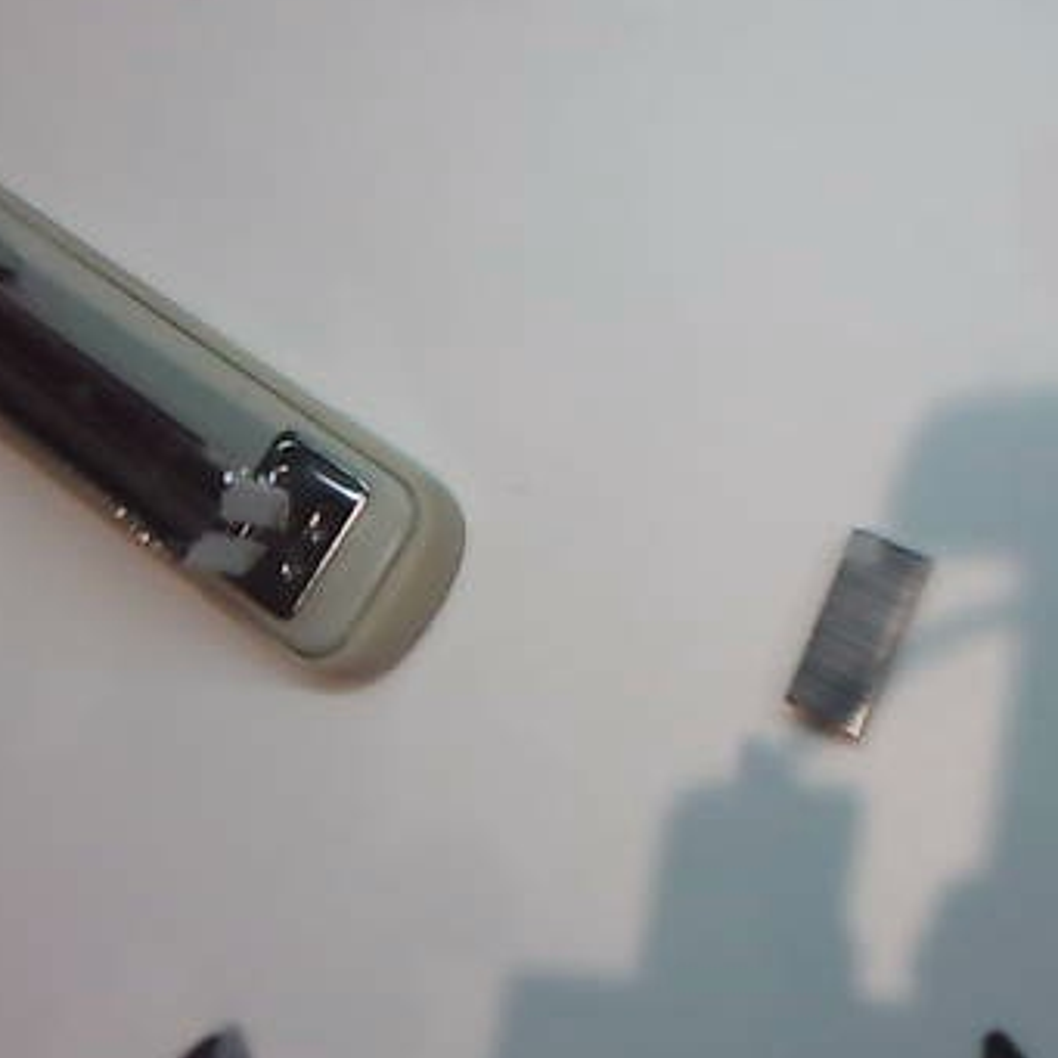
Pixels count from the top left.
At what distance from the camera does the silver rail at pixel (44, 383) appear in metres? Leave out the unit. Answer: 0.228
Any idea how wide the staples at pixel (854, 637) is in metres? Leave out the unit. Answer: 0.014
How long is the staples at pixel (854, 637) in actual size in metres? Leave out the unit. Answer: 0.032
